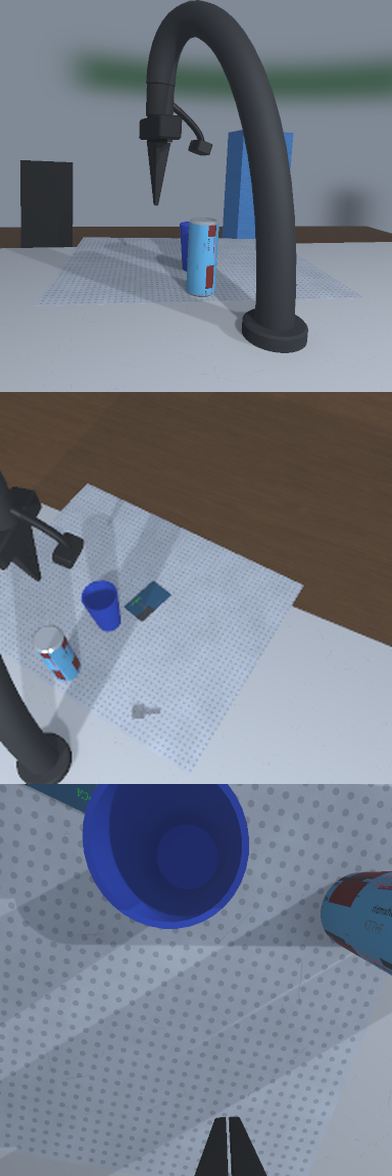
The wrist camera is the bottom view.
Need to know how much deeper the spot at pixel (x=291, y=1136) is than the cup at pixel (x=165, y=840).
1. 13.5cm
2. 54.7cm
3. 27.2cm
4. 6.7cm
4.

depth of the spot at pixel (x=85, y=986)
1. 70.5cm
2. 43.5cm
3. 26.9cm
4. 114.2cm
3.

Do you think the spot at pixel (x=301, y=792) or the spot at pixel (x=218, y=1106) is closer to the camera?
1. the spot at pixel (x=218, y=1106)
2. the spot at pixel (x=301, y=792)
2.

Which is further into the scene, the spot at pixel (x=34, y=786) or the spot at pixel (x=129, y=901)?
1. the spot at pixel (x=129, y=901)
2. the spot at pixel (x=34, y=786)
2.

